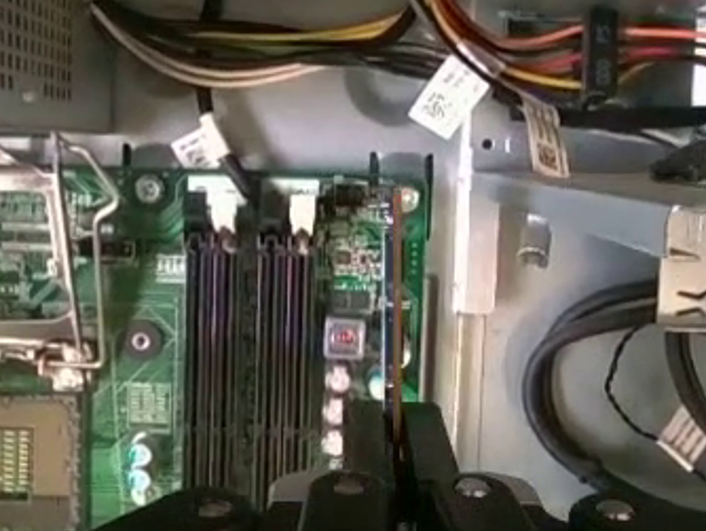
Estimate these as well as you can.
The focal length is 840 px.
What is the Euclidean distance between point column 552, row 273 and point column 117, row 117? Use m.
0.139 m
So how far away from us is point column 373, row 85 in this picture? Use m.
0.243 m
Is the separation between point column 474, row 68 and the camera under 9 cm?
no
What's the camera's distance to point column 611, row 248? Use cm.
25.5 cm
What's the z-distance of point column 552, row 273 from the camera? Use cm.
25.7 cm
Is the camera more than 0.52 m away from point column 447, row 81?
no
